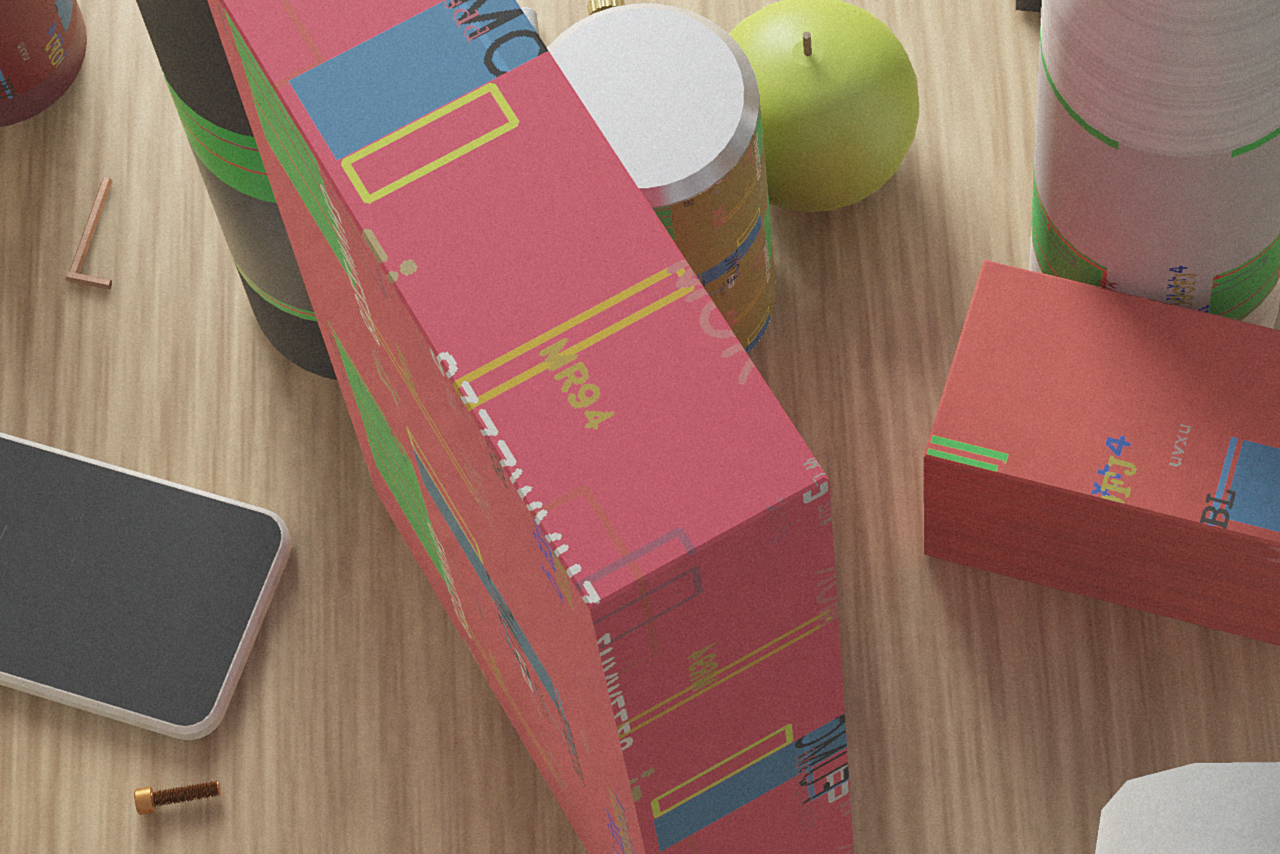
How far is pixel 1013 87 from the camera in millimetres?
1138

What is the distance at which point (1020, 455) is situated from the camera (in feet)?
3.300

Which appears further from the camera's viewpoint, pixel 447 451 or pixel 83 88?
pixel 83 88

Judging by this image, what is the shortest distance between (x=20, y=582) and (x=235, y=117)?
0.188m

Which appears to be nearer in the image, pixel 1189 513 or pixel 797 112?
pixel 1189 513

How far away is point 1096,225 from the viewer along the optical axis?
1.002 m

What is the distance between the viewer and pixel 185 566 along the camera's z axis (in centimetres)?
107.9

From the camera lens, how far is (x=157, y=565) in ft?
3.544

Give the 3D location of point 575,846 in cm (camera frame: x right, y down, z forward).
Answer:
(-1.9, 12.1, 104.1)

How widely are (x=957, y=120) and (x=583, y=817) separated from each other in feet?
0.891

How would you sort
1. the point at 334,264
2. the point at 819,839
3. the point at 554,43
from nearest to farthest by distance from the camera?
the point at 334,264 → the point at 819,839 → the point at 554,43

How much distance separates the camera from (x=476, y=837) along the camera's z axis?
3.427 ft

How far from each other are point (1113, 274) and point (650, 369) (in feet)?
0.936

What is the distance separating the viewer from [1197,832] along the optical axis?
0.478 m

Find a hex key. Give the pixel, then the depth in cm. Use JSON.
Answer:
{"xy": [87, 239], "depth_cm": 113.6}

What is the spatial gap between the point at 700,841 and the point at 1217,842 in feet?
1.428

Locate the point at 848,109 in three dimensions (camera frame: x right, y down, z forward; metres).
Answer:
(0.062, -0.094, 1.075)

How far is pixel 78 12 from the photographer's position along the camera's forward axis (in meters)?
1.161
